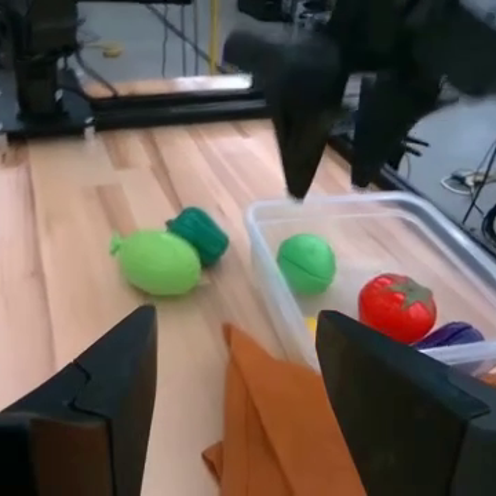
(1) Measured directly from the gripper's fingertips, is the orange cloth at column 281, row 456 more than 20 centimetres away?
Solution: No.
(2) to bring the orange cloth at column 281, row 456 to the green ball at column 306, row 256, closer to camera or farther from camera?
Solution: Farther.
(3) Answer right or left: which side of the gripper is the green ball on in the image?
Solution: Right.
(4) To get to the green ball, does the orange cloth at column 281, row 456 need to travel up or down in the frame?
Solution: Up.
